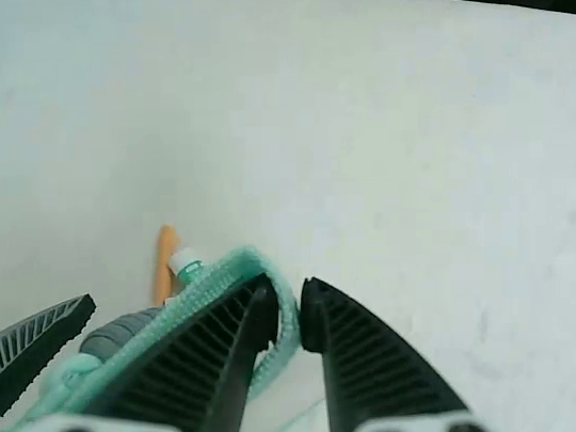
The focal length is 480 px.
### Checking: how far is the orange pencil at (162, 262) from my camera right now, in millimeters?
335

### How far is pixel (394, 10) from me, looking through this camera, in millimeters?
353

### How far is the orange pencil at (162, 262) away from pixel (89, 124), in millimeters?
128

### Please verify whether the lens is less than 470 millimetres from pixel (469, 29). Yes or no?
Yes

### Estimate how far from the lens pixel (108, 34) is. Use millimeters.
388

